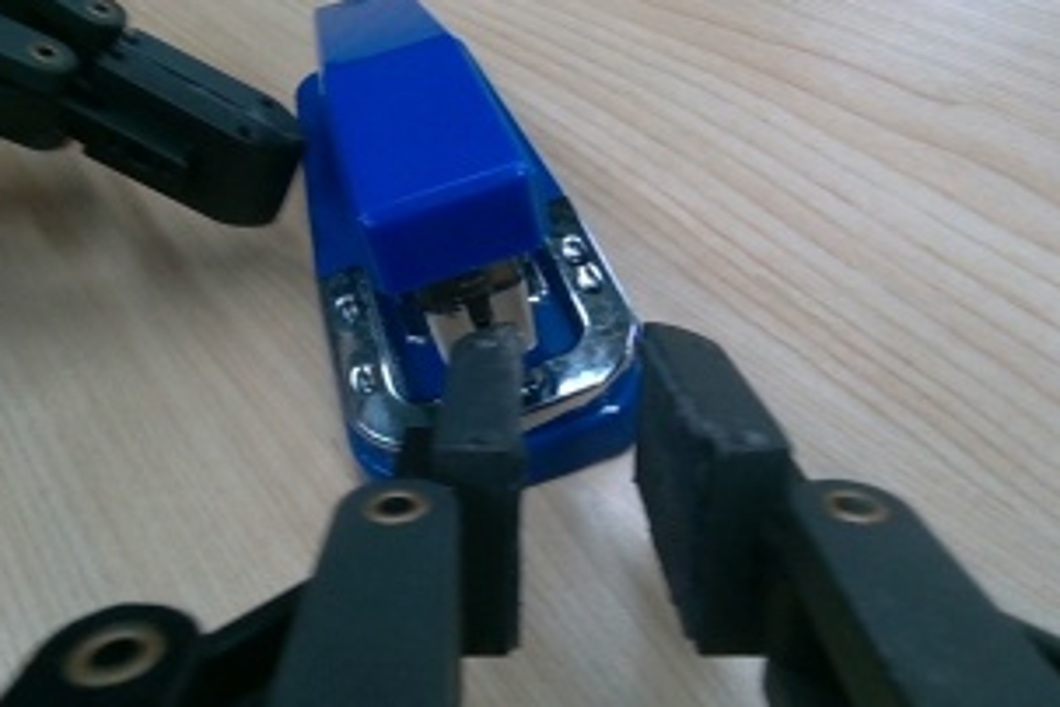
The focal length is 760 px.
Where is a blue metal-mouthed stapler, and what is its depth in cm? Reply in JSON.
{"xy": [456, 253], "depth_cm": 9.6}
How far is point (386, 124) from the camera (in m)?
0.108
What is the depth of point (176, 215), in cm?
19.6
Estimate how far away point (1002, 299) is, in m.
0.144
